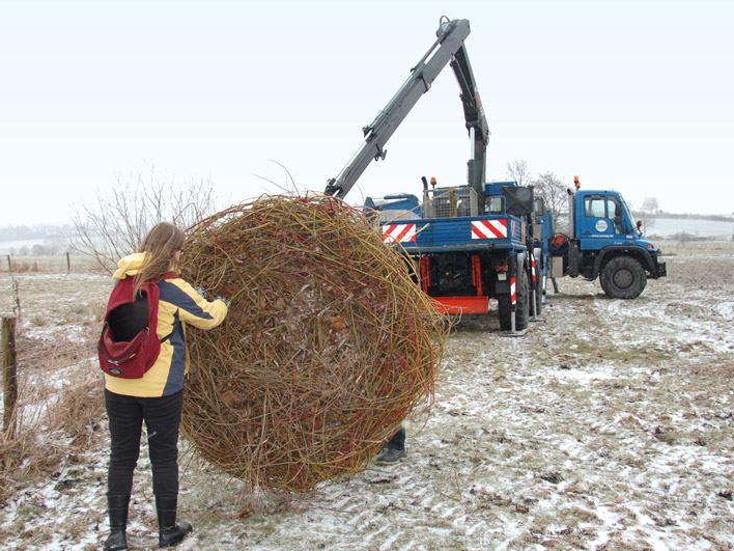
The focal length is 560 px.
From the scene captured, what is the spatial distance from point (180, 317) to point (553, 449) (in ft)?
9.21

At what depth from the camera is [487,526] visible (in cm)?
299

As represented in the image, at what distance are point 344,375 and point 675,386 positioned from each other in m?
4.14

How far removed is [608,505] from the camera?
10.4 ft

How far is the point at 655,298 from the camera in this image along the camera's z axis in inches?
560

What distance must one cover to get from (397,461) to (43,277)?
22075 millimetres

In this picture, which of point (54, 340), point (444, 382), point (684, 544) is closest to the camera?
point (684, 544)

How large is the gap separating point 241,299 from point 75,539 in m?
1.55

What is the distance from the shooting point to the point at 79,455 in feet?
13.7

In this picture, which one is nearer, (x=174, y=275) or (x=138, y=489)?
(x=174, y=275)

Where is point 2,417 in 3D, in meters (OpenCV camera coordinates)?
(-2.63, 1.03, 4.00)

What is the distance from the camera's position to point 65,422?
4.55m

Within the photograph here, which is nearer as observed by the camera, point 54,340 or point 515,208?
point 54,340

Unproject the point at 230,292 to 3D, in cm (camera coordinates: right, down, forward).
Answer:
(-76, 9, 311)

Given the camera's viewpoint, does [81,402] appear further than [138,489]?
Yes

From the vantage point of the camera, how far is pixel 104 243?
7.21 meters

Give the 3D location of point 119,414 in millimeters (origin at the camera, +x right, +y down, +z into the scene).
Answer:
(-1245, 699, 2794)

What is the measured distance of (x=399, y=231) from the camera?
8.51 m

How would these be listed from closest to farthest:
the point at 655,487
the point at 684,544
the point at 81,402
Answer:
the point at 684,544, the point at 655,487, the point at 81,402

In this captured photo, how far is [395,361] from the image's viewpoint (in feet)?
10.4

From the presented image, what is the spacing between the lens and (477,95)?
1079 centimetres

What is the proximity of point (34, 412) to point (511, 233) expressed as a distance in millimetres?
6683

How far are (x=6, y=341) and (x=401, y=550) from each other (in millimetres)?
3205
